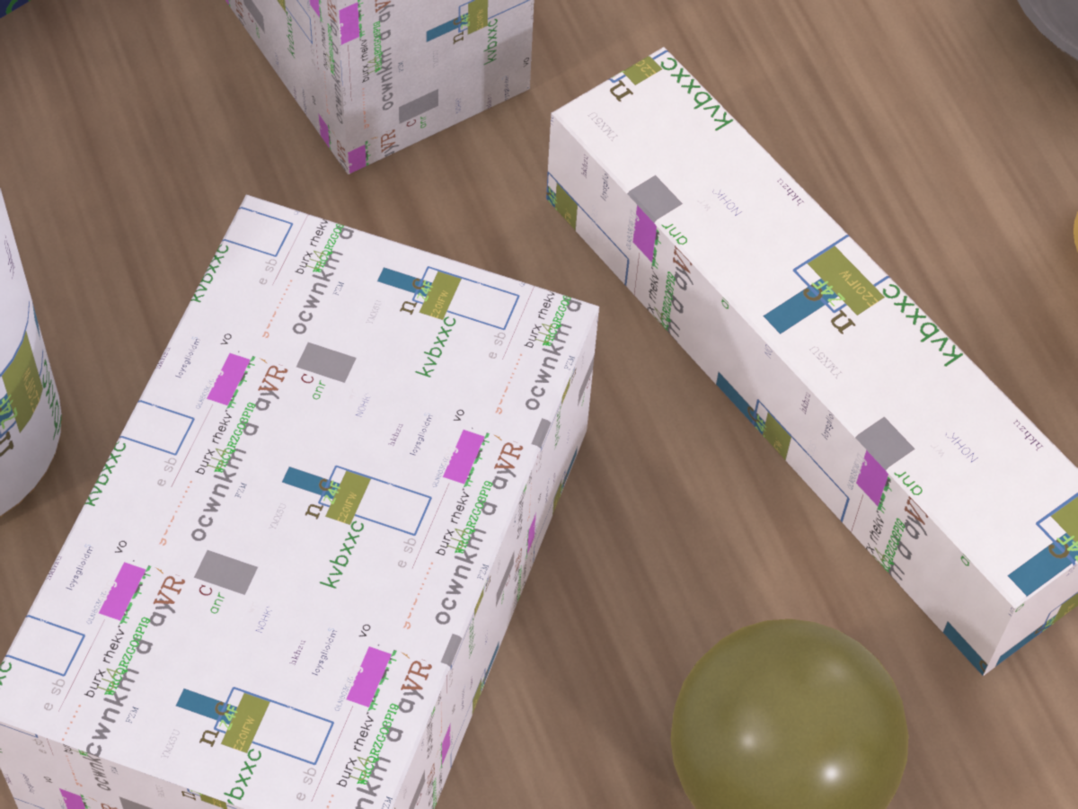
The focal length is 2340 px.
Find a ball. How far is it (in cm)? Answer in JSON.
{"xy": [789, 723], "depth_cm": 53.6}
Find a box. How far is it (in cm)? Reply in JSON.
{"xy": [823, 356], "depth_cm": 60.3}
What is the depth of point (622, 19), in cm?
71.1
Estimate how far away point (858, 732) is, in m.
0.539
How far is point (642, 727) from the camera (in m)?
0.594
